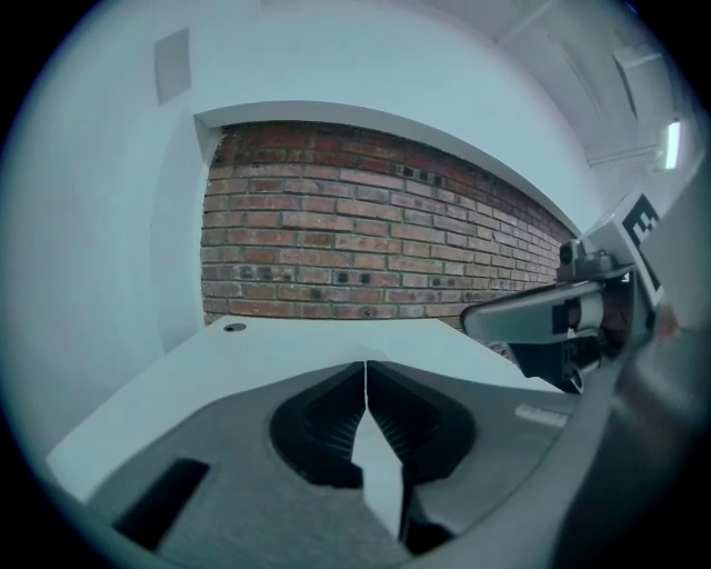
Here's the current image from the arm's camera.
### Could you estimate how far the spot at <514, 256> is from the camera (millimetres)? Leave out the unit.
715

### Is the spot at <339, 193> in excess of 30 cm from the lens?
Yes

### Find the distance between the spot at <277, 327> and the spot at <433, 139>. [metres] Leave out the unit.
0.819

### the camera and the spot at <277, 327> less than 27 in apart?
Yes

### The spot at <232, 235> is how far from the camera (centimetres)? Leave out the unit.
46.4

